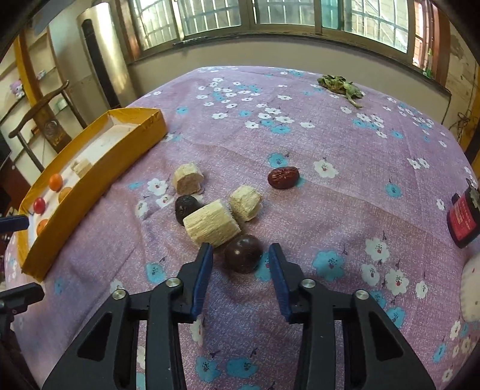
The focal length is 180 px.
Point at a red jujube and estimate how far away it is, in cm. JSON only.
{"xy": [283, 178], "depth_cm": 15.6}
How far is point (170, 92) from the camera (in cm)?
39.0
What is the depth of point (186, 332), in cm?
9.9
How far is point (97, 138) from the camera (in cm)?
31.7
